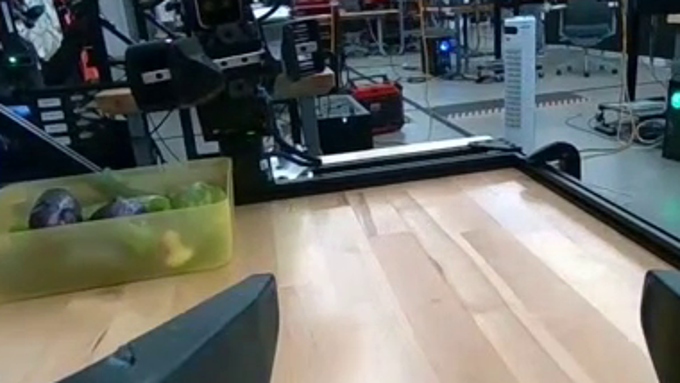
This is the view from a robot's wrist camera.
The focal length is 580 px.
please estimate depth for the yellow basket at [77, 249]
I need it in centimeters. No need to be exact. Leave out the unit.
55

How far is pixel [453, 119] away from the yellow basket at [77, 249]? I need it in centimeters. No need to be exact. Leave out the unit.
325

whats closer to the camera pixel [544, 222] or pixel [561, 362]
pixel [561, 362]

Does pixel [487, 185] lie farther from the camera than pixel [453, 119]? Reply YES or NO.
NO.

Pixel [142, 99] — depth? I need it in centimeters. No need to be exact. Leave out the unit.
57

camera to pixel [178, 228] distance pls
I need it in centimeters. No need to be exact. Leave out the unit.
56

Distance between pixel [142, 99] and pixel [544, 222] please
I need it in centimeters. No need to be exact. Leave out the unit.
41

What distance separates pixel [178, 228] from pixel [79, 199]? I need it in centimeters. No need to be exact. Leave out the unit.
20

